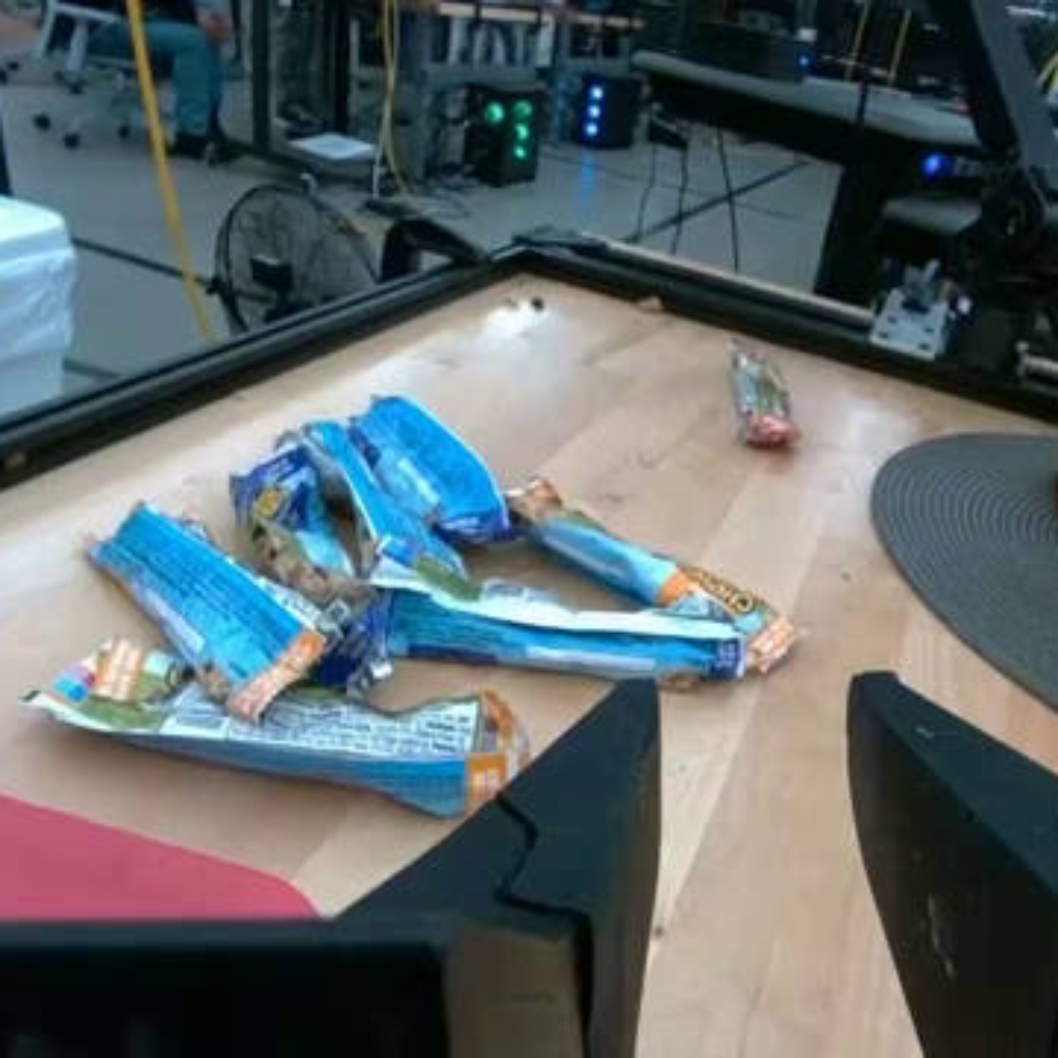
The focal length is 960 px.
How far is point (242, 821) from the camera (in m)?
0.256
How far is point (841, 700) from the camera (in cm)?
34.9
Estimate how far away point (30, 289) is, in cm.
128.4
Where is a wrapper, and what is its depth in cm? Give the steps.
Position in the image: (668, 586)
Edges: (510, 496), (785, 649)
Span in pixels = sqrt((785 - 510)^2 + (649 - 496)^2) = 315 px
True span: about 12.7 cm
Distance from the camera = focal length * true span / span in pixels = 960 * 12.7 / 315 = 38.7 cm
